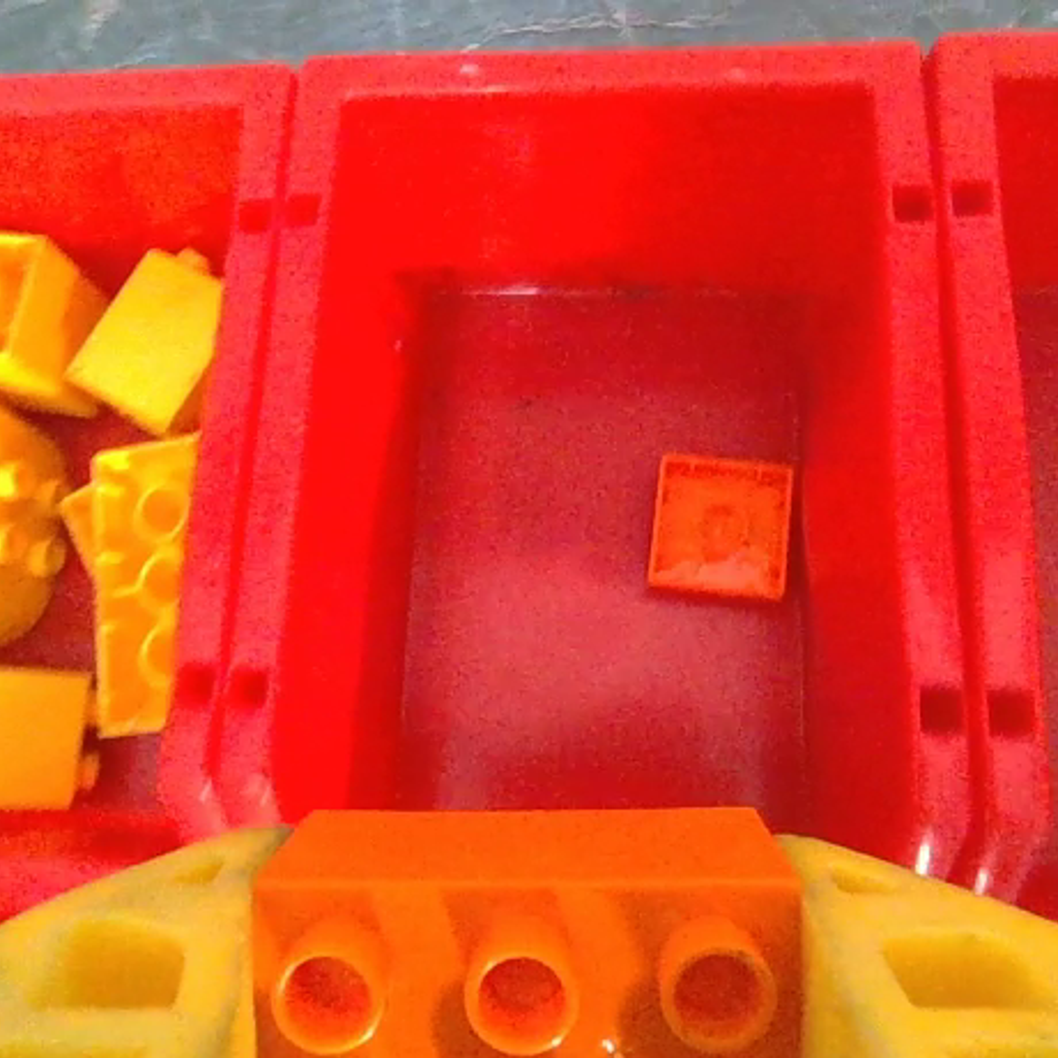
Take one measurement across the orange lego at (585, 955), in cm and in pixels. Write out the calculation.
True size ≈ 4.5 cm
Edges: (254, 955), (801, 955)
Apparent size = 801 − 254 = 547 px
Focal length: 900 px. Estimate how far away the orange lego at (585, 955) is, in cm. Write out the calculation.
Depth = focal length × true size / apparent size = 900 × 4.5 / 547 = 7.4 cm
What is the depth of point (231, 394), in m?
0.16
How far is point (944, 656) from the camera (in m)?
0.14
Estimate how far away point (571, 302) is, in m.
0.24
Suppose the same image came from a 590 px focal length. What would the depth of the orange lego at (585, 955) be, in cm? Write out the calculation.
Depth = focal length × true size / apparent size = 590 × 4.5 / 547 = 4.9 cm
